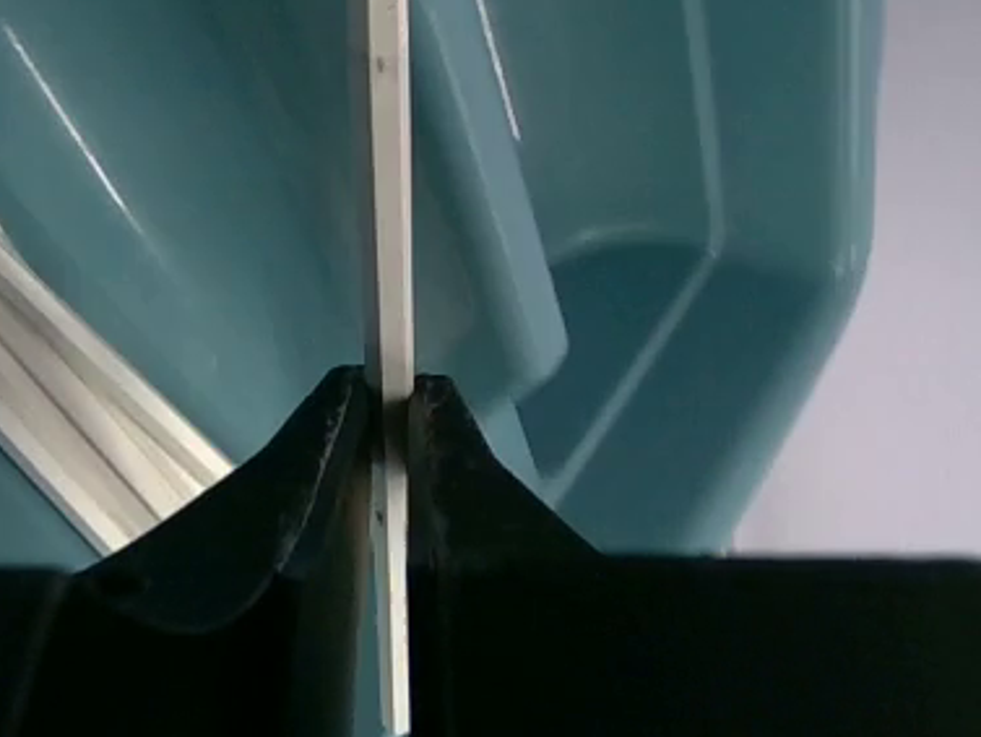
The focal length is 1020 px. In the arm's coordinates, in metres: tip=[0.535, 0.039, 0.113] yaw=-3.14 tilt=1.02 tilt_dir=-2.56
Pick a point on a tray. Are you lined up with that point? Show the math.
Tray: pixel (701, 27)
Spot straight below the gripper: (85, 276)
Offset right in the image ≈ 0.155 m
Offset up in the image ≈ 0.032 m
Image right, in the arm's axes = (cos(yaw), sin(yaw)) = (cos(-3.14), sin(-3.14)) = (-1.000, -0.002)
Image up, in the arm's axes = (-sin(yaw), cos(yaw)) = (0.002, -1.000)
Move = offset right × image right + offset up × image up = 0.155 × (-1.000, -0.002) + 0.032 × (0.002, -1.000) = (-0.155, -0.032) m
Target = tip + move = (0.535, 0.039) + (-0.155, -0.032) = (0.380, 0.007) m
Length of the move = √((-0.155)² + (-0.032)²) = 0.158 m
Lined up (within 0.02 m)? 0.158 ≥ 0.02, so no
